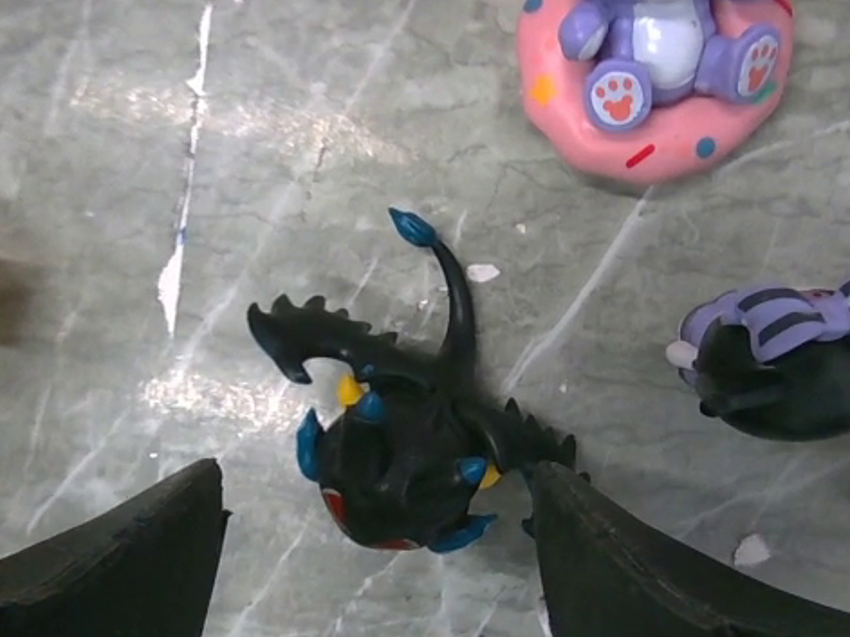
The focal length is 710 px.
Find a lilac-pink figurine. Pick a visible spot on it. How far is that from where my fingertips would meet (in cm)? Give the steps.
Where the fingertips would meet: at (376, 481), depth ≈ 14.9 cm
Lilac-pink figurine: at (643, 18), depth ≈ 14.8 cm
Forward = object depth − fingertip depth = 14.8 − 14.9 = -0.1 cm
Right of the fingertips ≈ 5.6 cm
Down from the fingertips ≈ -9.7 cm
Distance = √(forward² + right² + down²) = √((-0.1)² + 5.6² + (-9.7)²) = 11.2 cm
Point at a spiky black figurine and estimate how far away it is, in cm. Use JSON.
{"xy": [417, 441], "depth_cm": 15.2}
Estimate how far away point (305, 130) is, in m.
0.189
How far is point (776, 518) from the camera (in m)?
0.192
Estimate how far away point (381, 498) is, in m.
0.146
